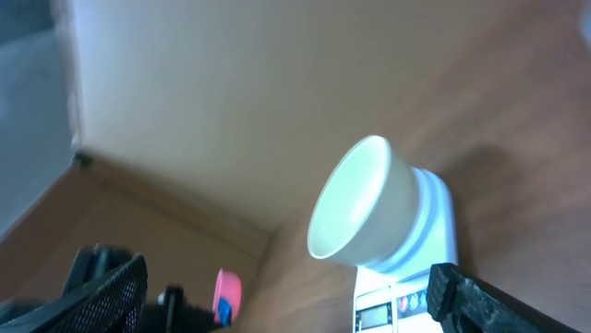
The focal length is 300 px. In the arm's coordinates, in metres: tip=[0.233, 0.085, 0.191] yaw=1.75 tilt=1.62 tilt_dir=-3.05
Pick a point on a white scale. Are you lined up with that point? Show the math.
White scale: pixel (391, 290)
Spot straight below the gripper: below the picture
Offset right in the picture ≈ -0.094 m
Offset up in the picture ≈ 0.190 m
Picture right, in the arm's axes = (cos(yaw), sin(yaw)) = (cos(1.75), sin(1.75)) = (-0.178, 0.984)
Picture up, in the arm's axes = (-sin(yaw), cos(yaw)) = (-0.984, -0.178)
Move = offset right × picture right + offset up × picture up = -0.094 × (-0.178, 0.984) + 0.190 × (-0.984, -0.178) = (-0.170, -0.126) m
Goal = tip + move = (0.233, 0.085) + (-0.170, -0.126) = (0.063, -0.041) m
Length of the move = √((-0.170)² + (-0.126)²) = 0.212 m
Lined up (within 0.02 m)? 0.212 ≥ 0.02, so no
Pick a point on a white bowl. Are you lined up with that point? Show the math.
White bowl: pixel (376, 213)
Spot straight below the gripper: below the picture
Offset right in the picture ≈ -0.023 m
Offset up in the picture ≈ 0.184 m
Picture right, in the arm's axes = (cos(yaw), sin(yaw)) = (cos(1.75), sin(1.75)) = (-0.178, 0.984)
Picture up, in the arm's axes = (-sin(yaw), cos(yaw)) = (-0.984, -0.178)
Move = offset right × picture right + offset up × picture up = -0.023 × (-0.178, 0.984) + 0.184 × (-0.984, -0.178) = (-0.177, -0.055) m
Goal = tip + move = (0.233, 0.085) + (-0.177, -0.055) = (0.056, 0.030) m
Length of the move = √((-0.177)² + (-0.055)²) = 0.185 m
Lined up (within 0.02 m)? 0.185 ≥ 0.02, so no
